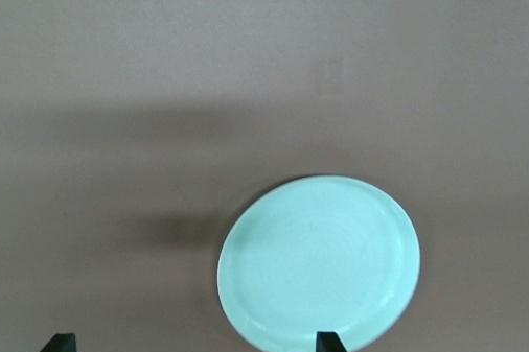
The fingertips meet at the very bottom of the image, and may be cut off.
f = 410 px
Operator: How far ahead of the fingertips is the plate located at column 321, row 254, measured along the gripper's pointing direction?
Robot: 21 cm
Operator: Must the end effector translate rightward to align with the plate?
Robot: yes
